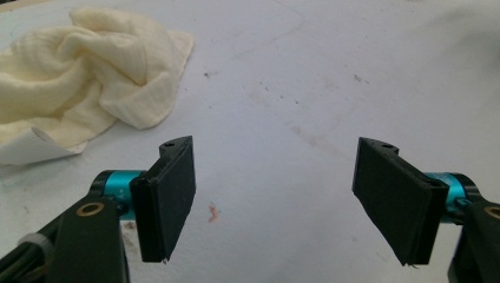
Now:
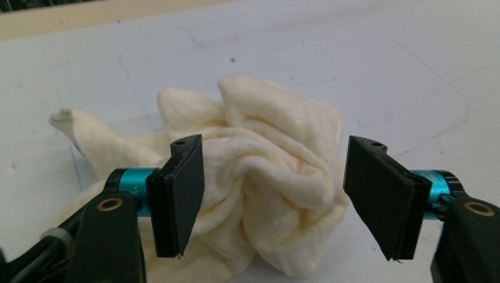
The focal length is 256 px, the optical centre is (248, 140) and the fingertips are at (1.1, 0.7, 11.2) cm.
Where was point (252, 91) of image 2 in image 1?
[89, 10]
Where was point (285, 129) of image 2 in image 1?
[115, 28]
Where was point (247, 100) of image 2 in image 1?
[85, 15]
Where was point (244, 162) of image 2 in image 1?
[68, 36]
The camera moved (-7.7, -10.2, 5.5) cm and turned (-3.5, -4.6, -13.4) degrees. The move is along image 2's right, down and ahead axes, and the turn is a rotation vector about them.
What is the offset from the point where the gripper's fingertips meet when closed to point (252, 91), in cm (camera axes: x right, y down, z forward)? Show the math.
Same point in image 1: (89, 10)
Lens distortion: small
Corrected for the turn = (89, 10) rotated by (3.5, 4.6, 13.4) degrees = (146, -36)
Parallax in y = -36 − 91 = -127 px
Pixels from centre = -36 − 140 = -176 px
Depth = (focal length × move down − pixels from centre × move ahead) ÷ parallax = (256 × (-10.2) − (-176) × 5.5) ÷ (-127) = (-2611.2 − (-968)) ÷ (-127) = -1643.2 ÷ (-127) = 12.9 cm
Right of the camera = (x − centre x) × depth ÷ focal length = (252 − 248) × 12.9 ÷ 256 = 0.2 cm
Down from the camera = (y − centre y) × depth ÷ focal length = (91 − 140) × 12.9 ÷ 256 = -2.5 cm
From the fingertips = (right, down, depth) − fingertips = (0.2, -2.5, 12.9) − (1.1, 0.7, 11.2) = (-0.9, -3.2, 1.7) cm
Would closing now pinch that exact spot? no
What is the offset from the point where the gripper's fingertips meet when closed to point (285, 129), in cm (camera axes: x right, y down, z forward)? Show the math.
Same point in image 1: (115, 28)
Lens distortion: small
Corrected for the turn = (115, 28) rotated by (3.5, 4.6, 13.4) degrees = (167, -13)
Parallax in y = -13 − 129 = -142 px
Pixels from centre = -13 − 140 = -153 px
Depth = (focal length × move down − pixels from centre × move ahead) ÷ parallax = (256 × (-10.2) − (-153) × 5.5) ÷ (-142) = (-2611.2 − (-841.5)) ÷ (-142) = -1769.7 ÷ (-142) = 12.5 cm
Right of the camera = (x − centre x) × depth ÷ focal length = (285 − 248) × 12.5 ÷ 256 = 1.8 cm
Down from the camera = (y − centre y) × depth ÷ focal length = (129 − 140) × 12.5 ÷ 256 = -0.5 cm
From the fingertips = (right, down, depth) − fingertips = (1.8, -0.5, 12.5) − (1.1, 0.7, 11.2) = (0.7, -1.2, 1.3) cm
Would closing now pinch that exact spot? no
